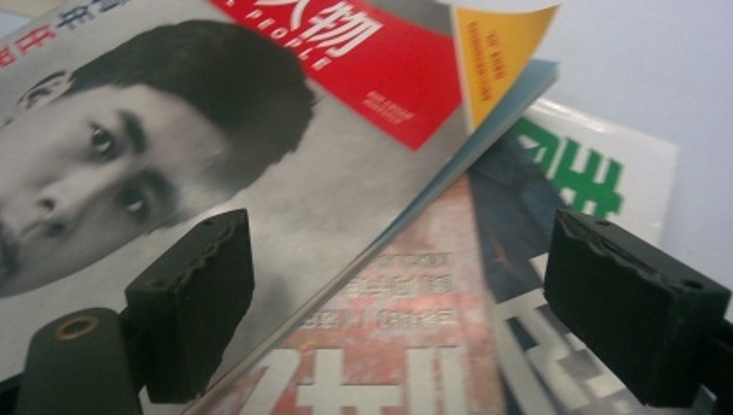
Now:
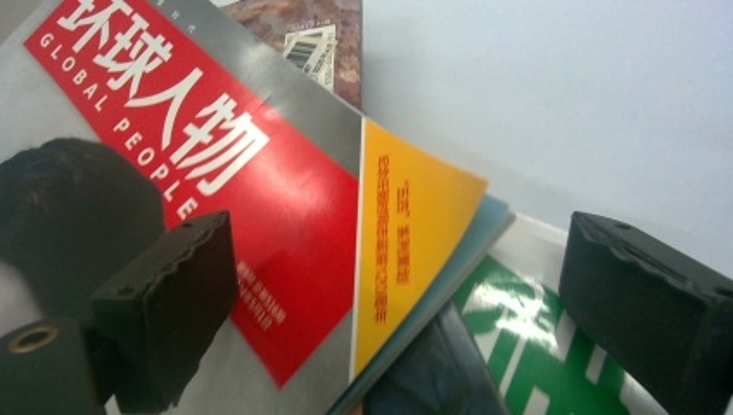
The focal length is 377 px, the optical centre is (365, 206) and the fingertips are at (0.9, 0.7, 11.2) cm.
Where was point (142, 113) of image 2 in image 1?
[271, 8]
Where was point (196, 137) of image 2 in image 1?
[321, 24]
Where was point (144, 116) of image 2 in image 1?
[273, 10]
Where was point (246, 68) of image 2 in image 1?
out of view
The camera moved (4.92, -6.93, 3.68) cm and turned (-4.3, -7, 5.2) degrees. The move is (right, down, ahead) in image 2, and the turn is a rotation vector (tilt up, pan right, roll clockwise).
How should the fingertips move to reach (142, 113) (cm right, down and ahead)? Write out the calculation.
Same point in image 1: (271, 8)
Lens distortion: small
With the camera's turn undone = (271, 8) rotated by (4.3, 7, -5.2) degrees = (297, -16)
Shift in x = 297 - 142 = 155 px
Pixels from centre = 297 - 365 = -68 px
Depth = (focal length * move right - pixels from centre * move ahead) / shift = (377 * 4.92 - (-68) * 3.68) / 155 = (1854.84 - (-250.24)) / 155 = 2105.08 / 155 = 13.6 cm
Right of the camera = (x - centre x) * depth / focal length = (142 - 365) * 13.6 / 377 = -8.0 cm
Down from the camera = (y - centre y) * depth / focal length = (113 - 206) * 13.6 / 377 = -3.4 cm
From the fingertips = (right, down, depth) - fingertips = (-8.0, -3.4, 13.6) - (0.9, 0.7, 11.2) = (-8.9, -4.1, 2.4) cm
Between the fingers? no
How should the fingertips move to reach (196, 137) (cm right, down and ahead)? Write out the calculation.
Same point in image 1: (321, 24)
Lens distortion: small
With the camera's turn undone = (321, 24) rotated by (4.3, 7, -5.2) degrees = (348, -7)
Shift in x = 348 - 196 = 152 px
Pixels from centre = 348 - 365 = -17 px
Depth = (focal length * move right - pixels from centre * move ahead) / shift = (377 * 4.92 - (-17) * 3.68) / 152 = (1854.84 - (-62.56)) / 152 = 1917.4 / 152 = 12.6 cm
Right of the camera = (x - centre x) * depth / focal length = (196 - 365) * 12.6 / 377 = -5.6 cm
Down from the camera = (y - centre y) * depth / focal length = (137 - 206) * 12.6 / 377 = -2.3 cm
From the fingertips = (right, down, depth) - fingertips = (-5.6, -2.3, 12.6) - (0.9, 0.7, 11.2) = (-6.5, -3.0, 1.4) cm
Between the fingers? no
